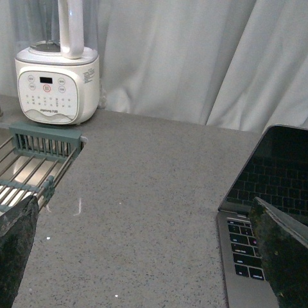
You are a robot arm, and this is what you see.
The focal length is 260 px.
Question: Side offset from my fingertips to the laptop @ (272, 192)?
Answer: 228 millimeters to the right

Question: Please report the distance between the lens and the laptop @ (272, 192).
Answer: 390 millimeters

